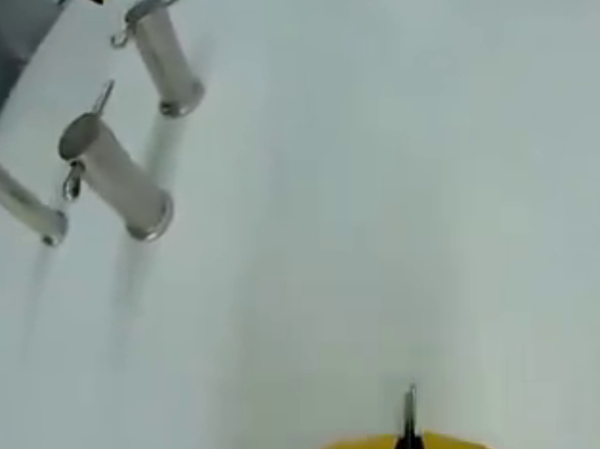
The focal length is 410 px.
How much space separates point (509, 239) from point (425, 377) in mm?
70

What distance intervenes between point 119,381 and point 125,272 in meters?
0.05

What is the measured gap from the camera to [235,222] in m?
0.18

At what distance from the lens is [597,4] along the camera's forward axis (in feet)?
0.75

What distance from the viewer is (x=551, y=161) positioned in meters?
0.17

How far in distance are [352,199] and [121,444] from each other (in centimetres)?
14.7

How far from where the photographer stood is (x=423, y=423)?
0.13m

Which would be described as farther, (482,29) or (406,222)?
(482,29)

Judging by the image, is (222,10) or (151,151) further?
(222,10)

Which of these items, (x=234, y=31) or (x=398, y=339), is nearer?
(x=398, y=339)

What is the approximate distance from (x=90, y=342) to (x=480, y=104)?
22.2 centimetres

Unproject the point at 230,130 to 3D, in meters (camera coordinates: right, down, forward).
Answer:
(-0.036, -0.046, 0.198)

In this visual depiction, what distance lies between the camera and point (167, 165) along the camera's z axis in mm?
194

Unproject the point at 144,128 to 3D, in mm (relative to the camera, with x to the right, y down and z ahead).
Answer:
(-87, -52, 208)

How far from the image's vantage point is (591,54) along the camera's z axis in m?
0.20

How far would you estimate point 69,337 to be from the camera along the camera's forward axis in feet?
0.54

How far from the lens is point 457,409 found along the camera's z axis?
13.1 centimetres
